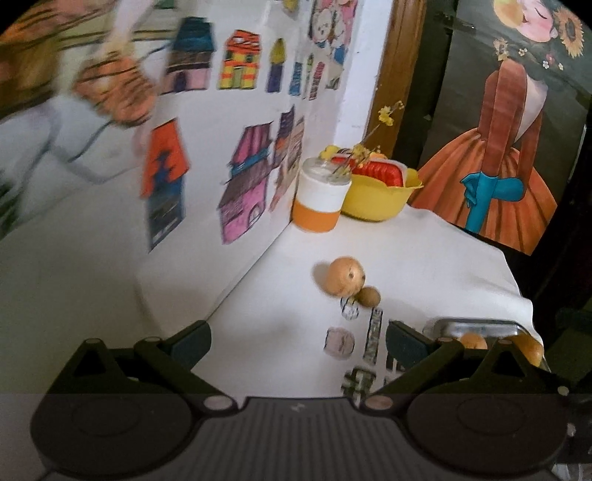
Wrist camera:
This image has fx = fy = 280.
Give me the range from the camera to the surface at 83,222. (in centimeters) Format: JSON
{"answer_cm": 10.5}
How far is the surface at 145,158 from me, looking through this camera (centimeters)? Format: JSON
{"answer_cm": 13.0}
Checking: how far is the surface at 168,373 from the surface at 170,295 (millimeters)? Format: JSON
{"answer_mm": 132}
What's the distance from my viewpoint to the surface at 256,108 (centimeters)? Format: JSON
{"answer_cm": 20.4}
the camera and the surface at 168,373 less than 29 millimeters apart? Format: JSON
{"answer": false}
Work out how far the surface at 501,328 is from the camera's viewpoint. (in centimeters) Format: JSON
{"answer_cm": 31.9}
